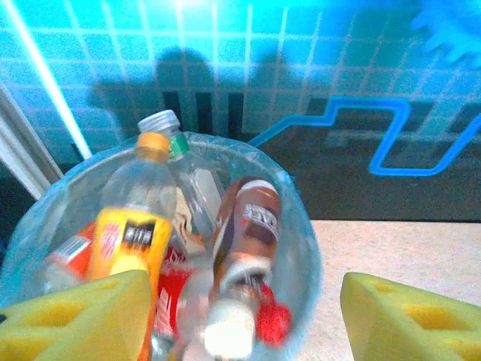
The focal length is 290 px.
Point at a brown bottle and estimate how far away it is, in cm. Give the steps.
Position in the image: (244, 246)
Edges: (214, 263), (268, 272)
Size in the image = √((268 - 214)² + (272 - 263)²) = 55 px
Physical size ≈ 4.3 cm
Distance = focal length × physical size / size in the image = 290 × 4.3 / 55 = 22.7 cm
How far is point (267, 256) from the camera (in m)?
0.231
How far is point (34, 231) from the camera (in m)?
0.254
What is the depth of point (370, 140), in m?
0.445
